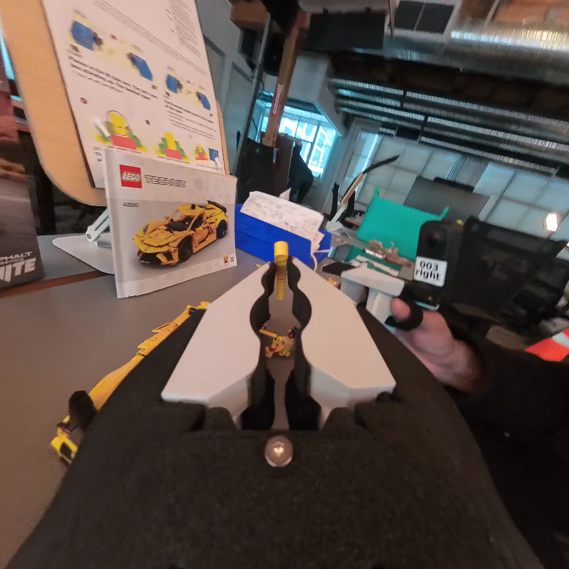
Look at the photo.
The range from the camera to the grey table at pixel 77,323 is 28.0 centimeters.
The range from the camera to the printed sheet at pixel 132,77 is 34.7 centimeters.
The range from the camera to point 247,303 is 9.7 centimeters.
